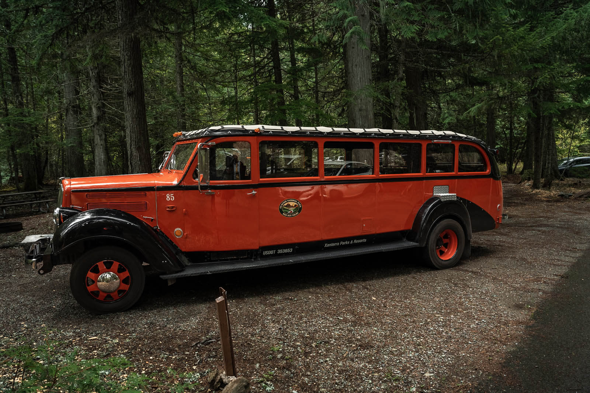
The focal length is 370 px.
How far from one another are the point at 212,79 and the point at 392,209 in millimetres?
9553

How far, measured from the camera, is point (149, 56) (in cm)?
1373

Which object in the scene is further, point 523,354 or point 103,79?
point 103,79

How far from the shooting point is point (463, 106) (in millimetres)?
19438

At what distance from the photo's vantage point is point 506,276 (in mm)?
6340

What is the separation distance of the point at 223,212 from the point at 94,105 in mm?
10316

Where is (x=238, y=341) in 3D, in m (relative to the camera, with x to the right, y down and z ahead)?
(-0.63, 1.60, 4.10)

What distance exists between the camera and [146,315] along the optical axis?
486 cm

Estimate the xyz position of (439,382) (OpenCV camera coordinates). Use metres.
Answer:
(1.30, 1.68, 3.36)

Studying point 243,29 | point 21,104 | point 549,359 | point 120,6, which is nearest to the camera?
point 549,359

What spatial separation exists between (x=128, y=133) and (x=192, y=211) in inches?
190

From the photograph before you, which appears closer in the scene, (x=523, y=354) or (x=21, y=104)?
(x=523, y=354)

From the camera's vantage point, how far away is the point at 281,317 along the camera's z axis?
15.6 ft

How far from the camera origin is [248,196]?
5461 millimetres

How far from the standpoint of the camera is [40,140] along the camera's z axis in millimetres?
15539

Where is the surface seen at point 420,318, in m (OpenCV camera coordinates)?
(1.59, 1.54, 4.71)

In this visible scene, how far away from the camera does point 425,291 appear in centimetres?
568

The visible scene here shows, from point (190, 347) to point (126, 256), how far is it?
5.33ft

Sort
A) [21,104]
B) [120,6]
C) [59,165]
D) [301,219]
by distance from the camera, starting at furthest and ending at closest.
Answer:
1. [59,165]
2. [21,104]
3. [120,6]
4. [301,219]

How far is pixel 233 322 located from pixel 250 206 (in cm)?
166

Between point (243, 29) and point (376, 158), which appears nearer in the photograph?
point (376, 158)

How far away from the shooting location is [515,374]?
11.4 ft

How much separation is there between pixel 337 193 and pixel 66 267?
5.38 m
